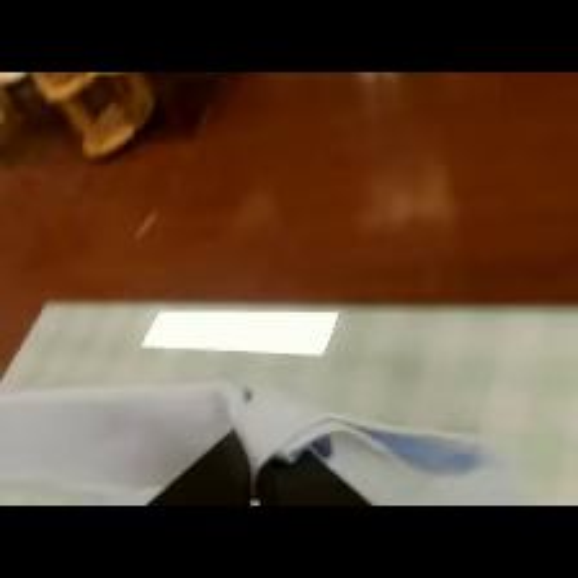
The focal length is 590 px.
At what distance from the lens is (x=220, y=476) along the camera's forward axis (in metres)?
0.15

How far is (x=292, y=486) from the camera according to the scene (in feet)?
0.47

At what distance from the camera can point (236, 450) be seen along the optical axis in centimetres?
16.7

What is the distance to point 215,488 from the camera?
13.9 cm

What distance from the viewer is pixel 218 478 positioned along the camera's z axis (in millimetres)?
145

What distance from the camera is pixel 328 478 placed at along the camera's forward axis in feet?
0.48
